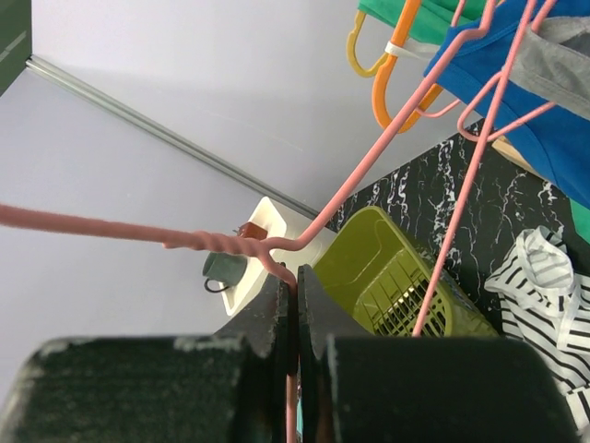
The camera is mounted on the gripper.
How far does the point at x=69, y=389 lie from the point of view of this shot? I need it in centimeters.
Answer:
I'd say 3.1 cm.
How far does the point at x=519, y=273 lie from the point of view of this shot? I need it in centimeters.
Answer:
I'd say 52.5 cm.
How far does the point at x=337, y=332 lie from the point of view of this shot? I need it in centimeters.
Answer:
I'd say 8.1 cm.
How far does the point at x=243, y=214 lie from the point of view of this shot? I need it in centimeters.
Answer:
I'd say 113.1 cm.
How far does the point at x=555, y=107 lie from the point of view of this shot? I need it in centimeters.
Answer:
I'd say 30.5 cm.
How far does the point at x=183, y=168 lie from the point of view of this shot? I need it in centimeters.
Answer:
I'd say 107.1 cm.
